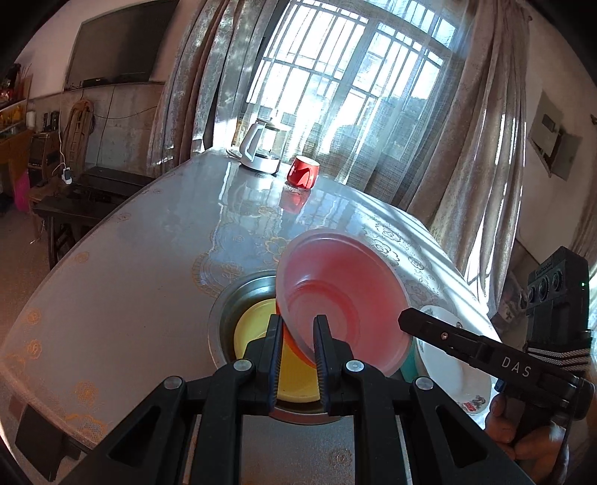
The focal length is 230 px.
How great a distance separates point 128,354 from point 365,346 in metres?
0.226

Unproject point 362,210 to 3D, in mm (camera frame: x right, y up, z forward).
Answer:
(219, 169, 737)

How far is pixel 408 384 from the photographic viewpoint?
0.230 ft

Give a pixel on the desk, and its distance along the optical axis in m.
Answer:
(131, 280), 0.237 m

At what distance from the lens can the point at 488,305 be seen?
117.3 centimetres

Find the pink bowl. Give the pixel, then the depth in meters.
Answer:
(347,302), 0.193 meters

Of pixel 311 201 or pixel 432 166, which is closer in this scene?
pixel 311 201

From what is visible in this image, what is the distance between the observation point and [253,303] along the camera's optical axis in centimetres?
24.2

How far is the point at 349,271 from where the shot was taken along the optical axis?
0.192 meters

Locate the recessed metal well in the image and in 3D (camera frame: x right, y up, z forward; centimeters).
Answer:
(224, 317), at (-6.7, -5.2, 20.0)

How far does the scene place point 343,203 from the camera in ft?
2.373

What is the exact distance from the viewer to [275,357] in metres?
0.086

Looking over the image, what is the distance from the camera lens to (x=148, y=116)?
37.19 inches

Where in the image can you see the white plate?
(459,369)

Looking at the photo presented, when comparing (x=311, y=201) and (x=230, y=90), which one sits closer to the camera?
(x=311, y=201)

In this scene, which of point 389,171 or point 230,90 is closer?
point 230,90

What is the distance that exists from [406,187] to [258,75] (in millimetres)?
1006

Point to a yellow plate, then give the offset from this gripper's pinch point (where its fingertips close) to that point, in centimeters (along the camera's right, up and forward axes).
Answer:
(254,325), offset (-4.1, -2.8, 8.5)

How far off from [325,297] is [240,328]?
3.33 inches

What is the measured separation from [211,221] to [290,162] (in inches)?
34.02

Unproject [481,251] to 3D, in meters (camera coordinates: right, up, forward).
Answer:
(1.116, 0.055, 1.051)

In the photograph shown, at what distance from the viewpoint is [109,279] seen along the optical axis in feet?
0.721
